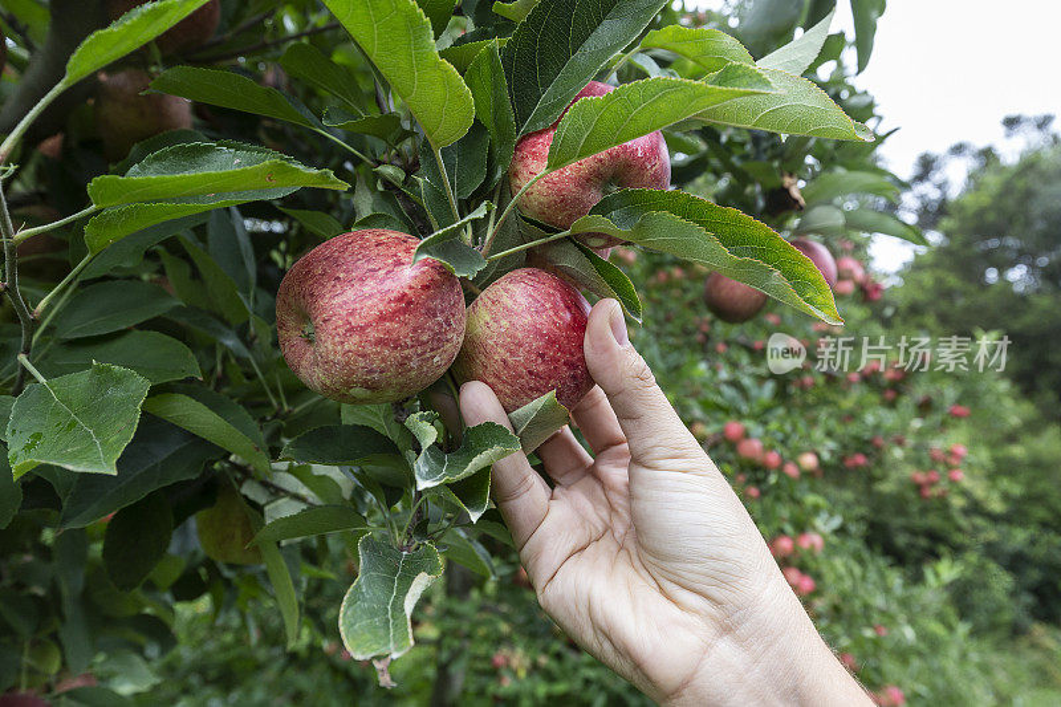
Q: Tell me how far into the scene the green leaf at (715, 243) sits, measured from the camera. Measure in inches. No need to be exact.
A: 12 inches.
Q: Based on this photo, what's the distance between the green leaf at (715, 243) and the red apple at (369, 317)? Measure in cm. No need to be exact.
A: 13 centimetres.
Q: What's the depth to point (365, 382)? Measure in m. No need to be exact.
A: 0.33 metres.
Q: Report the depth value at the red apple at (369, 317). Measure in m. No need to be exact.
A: 0.32 metres.
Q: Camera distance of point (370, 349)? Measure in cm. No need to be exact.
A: 33 centimetres.
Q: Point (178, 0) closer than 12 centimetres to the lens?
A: No.
